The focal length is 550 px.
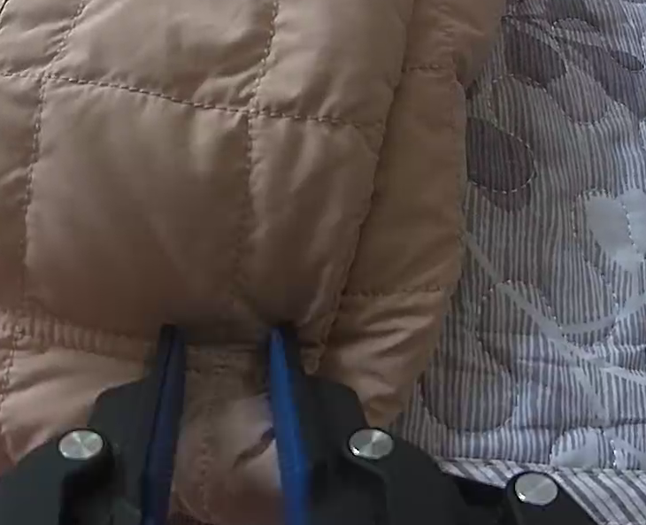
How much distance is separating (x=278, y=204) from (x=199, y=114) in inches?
1.01

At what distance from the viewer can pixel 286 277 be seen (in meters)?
0.109

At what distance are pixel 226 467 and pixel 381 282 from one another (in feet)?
0.163

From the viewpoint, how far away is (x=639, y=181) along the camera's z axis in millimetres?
142

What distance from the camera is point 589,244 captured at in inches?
5.46

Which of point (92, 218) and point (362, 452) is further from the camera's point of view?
point (92, 218)

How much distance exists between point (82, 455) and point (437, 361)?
0.294 feet

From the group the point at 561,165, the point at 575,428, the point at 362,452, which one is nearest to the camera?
the point at 362,452

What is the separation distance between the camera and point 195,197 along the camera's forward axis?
107 millimetres

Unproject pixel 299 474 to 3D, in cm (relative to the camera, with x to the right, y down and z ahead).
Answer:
(-0.3, 3.2, 7.7)

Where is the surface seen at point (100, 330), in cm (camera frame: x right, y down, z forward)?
(-4.9, 1.6, 11.2)

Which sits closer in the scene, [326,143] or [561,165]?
[326,143]

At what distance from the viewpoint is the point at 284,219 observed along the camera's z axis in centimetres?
10.7

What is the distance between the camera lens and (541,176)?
0.147m

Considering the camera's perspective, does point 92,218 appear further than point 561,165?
No

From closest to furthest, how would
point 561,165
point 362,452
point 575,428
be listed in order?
1. point 362,452
2. point 575,428
3. point 561,165

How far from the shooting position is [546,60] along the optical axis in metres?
0.159

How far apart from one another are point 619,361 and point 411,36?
9.9cm

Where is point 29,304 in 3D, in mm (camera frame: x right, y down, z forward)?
(-67, 11, 112)

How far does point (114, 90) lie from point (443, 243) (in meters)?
0.080

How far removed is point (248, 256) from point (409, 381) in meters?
0.044

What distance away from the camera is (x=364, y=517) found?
72 millimetres

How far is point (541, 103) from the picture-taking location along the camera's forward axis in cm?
15.3
